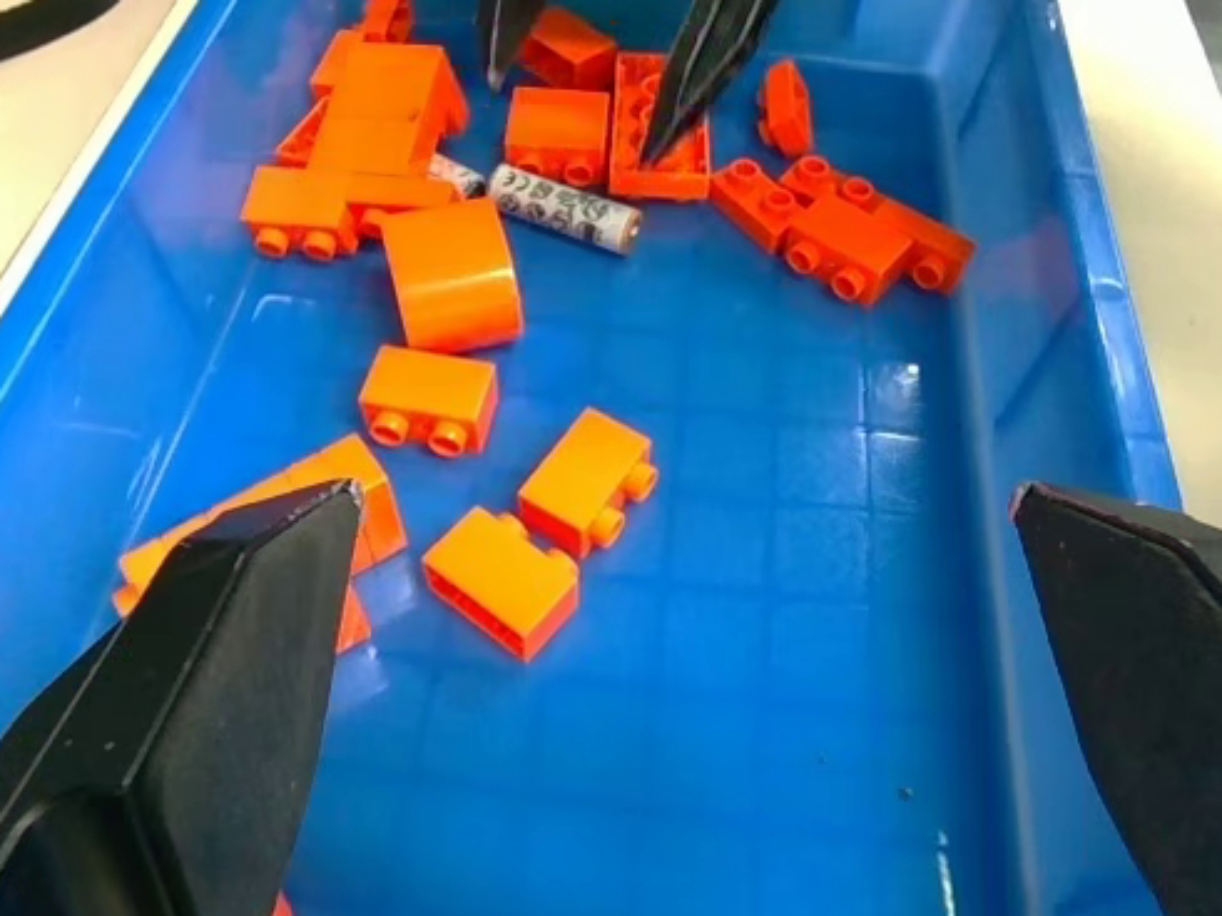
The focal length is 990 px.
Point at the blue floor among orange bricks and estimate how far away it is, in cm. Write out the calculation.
Location: (685, 738)
Opposite edges: (372, 613), (971, 613)
Span in pixels = 971 - 372 = 599 px
True span ~ 13.3 cm
Depth = focal length * true span / span in pixels = 990 * 13.3 / 599 = 22.0 cm
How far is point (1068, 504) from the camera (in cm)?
9.0
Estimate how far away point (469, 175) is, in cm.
27.8
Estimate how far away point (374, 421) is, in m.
0.233
